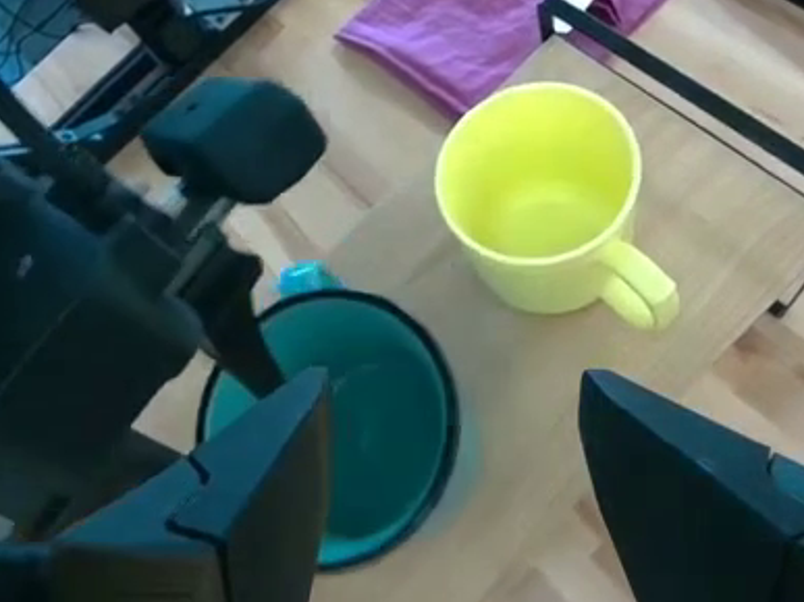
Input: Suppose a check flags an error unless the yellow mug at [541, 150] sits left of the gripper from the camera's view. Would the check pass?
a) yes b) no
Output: b
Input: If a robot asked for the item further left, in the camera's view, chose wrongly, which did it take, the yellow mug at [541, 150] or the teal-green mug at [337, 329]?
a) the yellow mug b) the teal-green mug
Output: a
